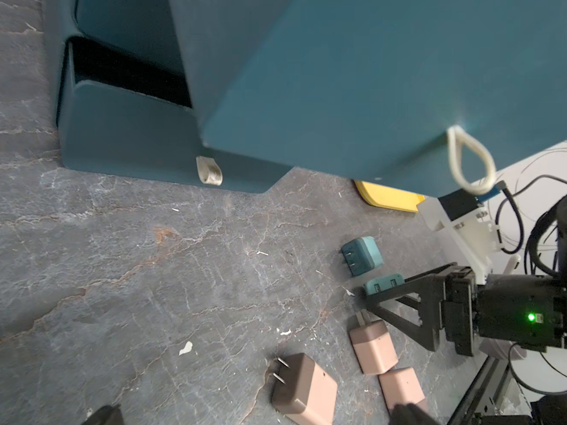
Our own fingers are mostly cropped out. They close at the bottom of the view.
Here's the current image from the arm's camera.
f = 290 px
| the pale loop handle at (x=458, y=136) from gripper fingertips (metres) | 0.113 |
